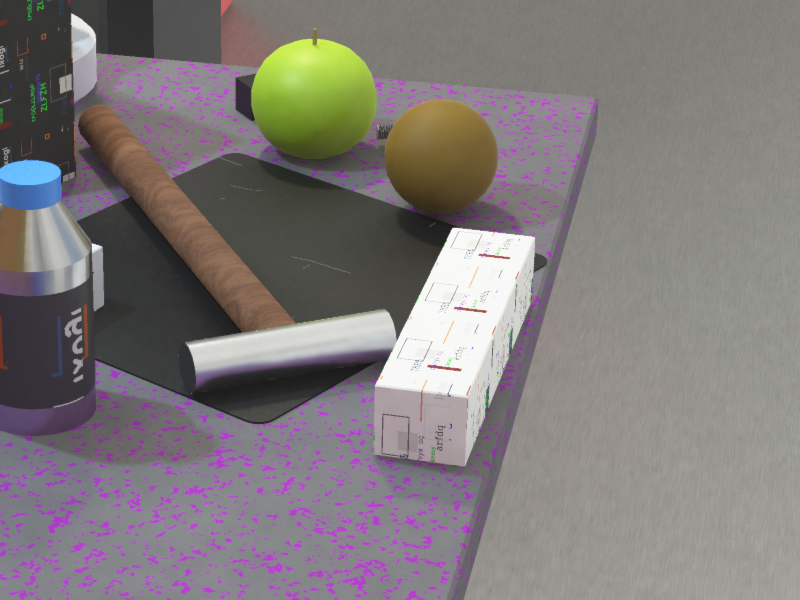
Question: Check whether the width of the ball is under 0.032 m.
A) No B) Yes
Answer: A

Question: Which of the ball and the bottle is at the greater distance from the camera?
A) the ball B) the bottle
Answer: A

Question: Kindly provide the distance between the box at (454, 348) and the hammer at (231, 283).
A) 0.07 m B) 0.16 m C) 0.33 m D) 0.71 m
Answer: B

